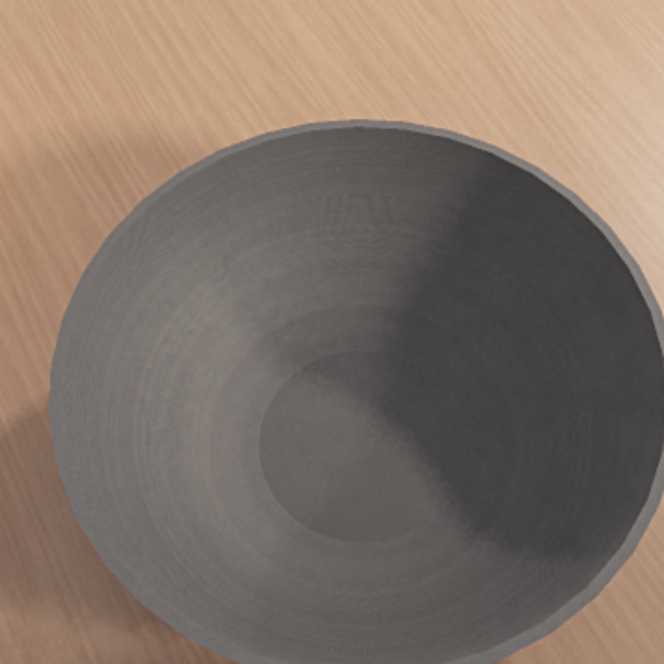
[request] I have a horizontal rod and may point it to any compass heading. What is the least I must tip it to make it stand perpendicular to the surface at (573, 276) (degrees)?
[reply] 20
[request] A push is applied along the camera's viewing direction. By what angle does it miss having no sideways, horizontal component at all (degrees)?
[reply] 29
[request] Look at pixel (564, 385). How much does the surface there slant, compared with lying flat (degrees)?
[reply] 47
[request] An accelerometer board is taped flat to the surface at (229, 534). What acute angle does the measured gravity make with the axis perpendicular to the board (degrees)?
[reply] 37
